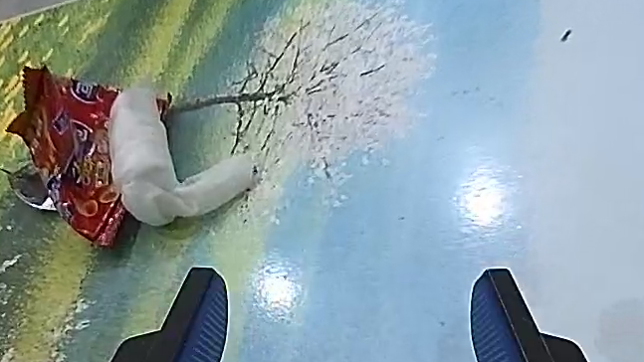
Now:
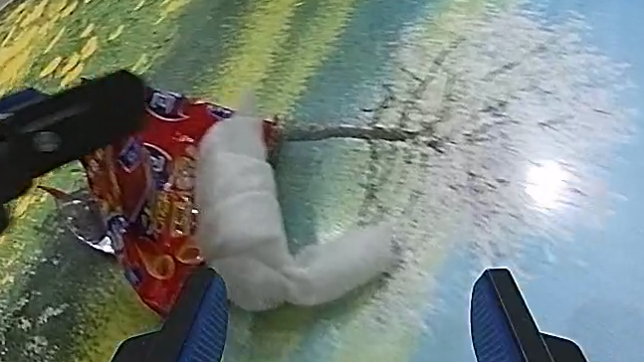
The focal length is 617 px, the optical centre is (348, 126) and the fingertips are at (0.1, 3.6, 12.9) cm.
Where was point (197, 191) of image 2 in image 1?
[111, 148]
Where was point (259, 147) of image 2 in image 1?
[153, 110]
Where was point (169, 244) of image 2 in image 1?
[94, 192]
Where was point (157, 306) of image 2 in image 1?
[88, 234]
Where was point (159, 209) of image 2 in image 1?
[85, 167]
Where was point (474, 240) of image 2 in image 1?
[311, 158]
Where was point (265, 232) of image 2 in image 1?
[155, 162]
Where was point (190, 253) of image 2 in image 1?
[109, 195]
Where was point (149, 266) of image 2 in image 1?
[80, 207]
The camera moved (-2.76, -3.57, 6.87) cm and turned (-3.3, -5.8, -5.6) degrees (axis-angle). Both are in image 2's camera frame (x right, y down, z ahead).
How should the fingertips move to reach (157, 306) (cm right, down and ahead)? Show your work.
In image 1: (88, 234)
Lens distortion: large, but it has little effect on this depth
With the camera's turn undone = (88, 234) rotated by (3.3, 5.8, 5.6) degrees = (153, 173)
Shift in y = 173 − 306 = -133 px
Pixels from centre = 173 − 126 = 47 px
Depth = (focal length × move down − pixels from centre × move ahead) ÷ shift = (617 × (-3.57) − 47 × 6.87) ÷ (-133) = (-2202.69 − 322.89) ÷ (-133) = -2525.58 ÷ (-133) = 19.0 cm
Right of the camera ≈ -6.2 cm
Down from the camera ≈ 5.9 cm
From the fingertips = (right, down, depth) − fingertips = (-6.2, 5.9, 19.0) − (0.1, 3.6, 12.9) = (-6.3, 2.3, 6.1) cm
Would closing now pinch that exact spot? no
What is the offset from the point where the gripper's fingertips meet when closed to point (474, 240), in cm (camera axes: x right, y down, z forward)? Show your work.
In image 1: (311, 158)
Lens distortion: small
With the camera's turn undone = (311, 158) rotated by (3.3, 5.8, 5.6) degrees = (372, 122)
Shift in y = 122 − 240 = -118 px
Pixels from centre = 122 − 126 = -4 px
Depth = (focal length × move down − pixels from centre × move ahead) ÷ shift = (617 × (-3.57) − (-4) × 6.87) ÷ (-118) = (-2202.69 − (-27.48)) ÷ (-118) = -2175.21 ÷ (-118) = 18.4 cm
Right of the camera ≈ 3.9 cm
Down from the camera ≈ 3.5 cm
From the fingertips = (right, down, depth) − fingertips = (3.9, 3.5, 18.4) − (0.1, 3.6, 12.9) = (3.8, -0.1, 5.5) cm
Would closing now pinch that exact spot? no
